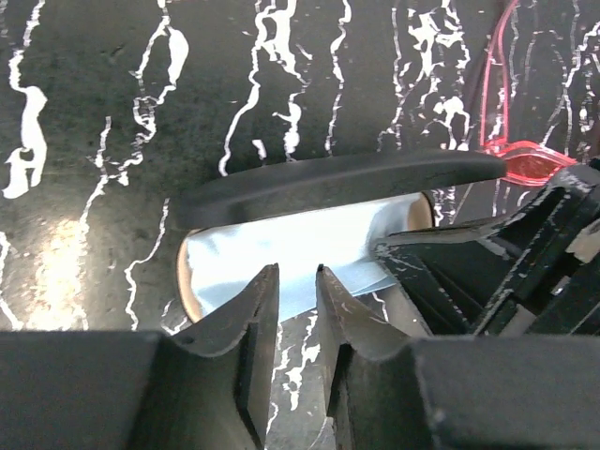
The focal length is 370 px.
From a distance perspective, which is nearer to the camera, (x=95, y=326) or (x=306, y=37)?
(x=95, y=326)

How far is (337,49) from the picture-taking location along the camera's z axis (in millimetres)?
220

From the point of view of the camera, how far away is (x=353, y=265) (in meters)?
0.218

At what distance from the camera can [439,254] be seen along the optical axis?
0.178 m

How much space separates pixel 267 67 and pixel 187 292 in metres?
0.132

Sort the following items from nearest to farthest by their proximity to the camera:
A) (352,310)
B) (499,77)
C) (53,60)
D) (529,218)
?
(352,310) < (529,218) < (53,60) < (499,77)

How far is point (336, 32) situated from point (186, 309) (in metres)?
0.182

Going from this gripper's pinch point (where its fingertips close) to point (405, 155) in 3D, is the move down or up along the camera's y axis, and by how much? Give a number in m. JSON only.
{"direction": "up", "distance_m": 0.049}

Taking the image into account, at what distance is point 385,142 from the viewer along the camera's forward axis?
23.5 cm

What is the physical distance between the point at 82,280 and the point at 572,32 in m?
0.389

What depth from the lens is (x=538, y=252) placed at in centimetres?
12.8

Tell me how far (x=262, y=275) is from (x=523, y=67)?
0.268 m

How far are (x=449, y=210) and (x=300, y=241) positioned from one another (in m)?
0.119

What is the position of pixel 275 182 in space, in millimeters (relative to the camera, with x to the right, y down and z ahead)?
(-10, -17, 139)

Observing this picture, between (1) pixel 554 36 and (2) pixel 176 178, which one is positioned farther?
(1) pixel 554 36

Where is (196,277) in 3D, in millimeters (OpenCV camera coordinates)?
(-52, 24, 183)

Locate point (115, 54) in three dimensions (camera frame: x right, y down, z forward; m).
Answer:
(-0.092, -0.086, 0.180)

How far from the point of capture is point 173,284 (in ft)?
0.639

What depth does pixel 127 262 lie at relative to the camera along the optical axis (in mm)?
186

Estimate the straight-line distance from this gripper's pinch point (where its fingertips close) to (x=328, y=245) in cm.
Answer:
6.6

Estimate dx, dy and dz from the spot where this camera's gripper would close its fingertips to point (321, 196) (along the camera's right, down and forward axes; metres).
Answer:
(0.009, -0.031, -0.011)

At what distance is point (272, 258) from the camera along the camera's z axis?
199 mm

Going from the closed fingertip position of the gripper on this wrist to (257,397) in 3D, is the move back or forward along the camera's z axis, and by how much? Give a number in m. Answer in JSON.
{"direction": "back", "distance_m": 0.063}

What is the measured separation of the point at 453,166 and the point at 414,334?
144 millimetres

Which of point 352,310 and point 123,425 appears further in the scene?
point 352,310

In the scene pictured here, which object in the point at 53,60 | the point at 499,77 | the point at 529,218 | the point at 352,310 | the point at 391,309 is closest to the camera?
the point at 352,310

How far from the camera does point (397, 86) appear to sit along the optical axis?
23.7cm
